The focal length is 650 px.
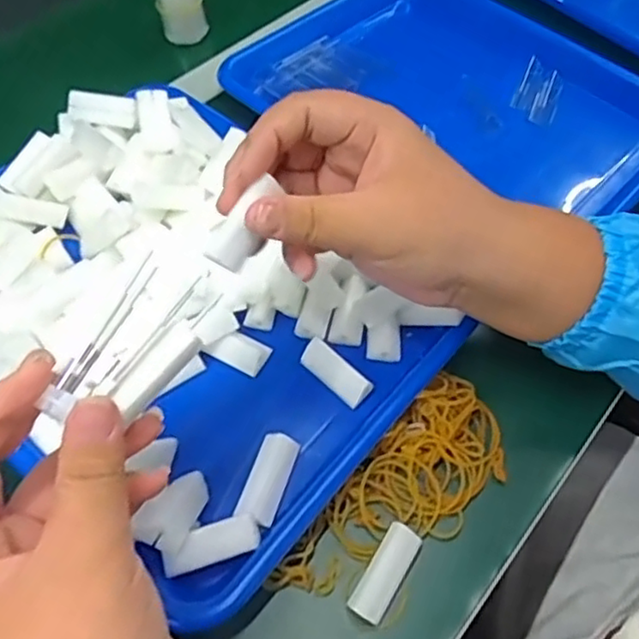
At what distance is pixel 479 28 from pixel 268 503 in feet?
1.497

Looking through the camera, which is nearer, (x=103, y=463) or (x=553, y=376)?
(x=103, y=463)

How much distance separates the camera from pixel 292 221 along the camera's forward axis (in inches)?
11.55

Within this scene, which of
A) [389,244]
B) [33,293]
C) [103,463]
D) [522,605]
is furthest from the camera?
[522,605]

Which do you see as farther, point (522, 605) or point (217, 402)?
point (522, 605)

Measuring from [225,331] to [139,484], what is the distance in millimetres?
139

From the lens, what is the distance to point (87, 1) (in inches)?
75.98

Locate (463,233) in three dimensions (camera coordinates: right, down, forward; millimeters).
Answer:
(70, -42, 304)

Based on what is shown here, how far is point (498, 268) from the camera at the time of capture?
0.315 meters

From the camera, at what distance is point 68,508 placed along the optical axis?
23.8 cm

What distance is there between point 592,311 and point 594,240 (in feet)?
0.127

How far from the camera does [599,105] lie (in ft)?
1.700

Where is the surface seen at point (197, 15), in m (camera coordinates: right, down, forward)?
(-0.109, -0.277, 0.581)

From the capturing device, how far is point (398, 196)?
0.965ft

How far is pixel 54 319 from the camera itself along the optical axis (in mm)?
405

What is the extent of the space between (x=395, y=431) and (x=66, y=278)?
0.220 meters

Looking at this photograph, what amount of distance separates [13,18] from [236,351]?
2.004 m

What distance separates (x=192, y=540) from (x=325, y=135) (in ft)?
0.690

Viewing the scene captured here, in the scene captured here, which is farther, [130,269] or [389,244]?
[130,269]

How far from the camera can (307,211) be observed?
29.3 centimetres

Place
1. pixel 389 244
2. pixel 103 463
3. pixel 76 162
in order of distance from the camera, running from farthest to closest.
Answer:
1. pixel 76 162
2. pixel 389 244
3. pixel 103 463

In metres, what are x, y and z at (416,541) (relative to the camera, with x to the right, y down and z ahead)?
(0.052, 0.113, 0.347)

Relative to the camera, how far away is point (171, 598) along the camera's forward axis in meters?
0.331
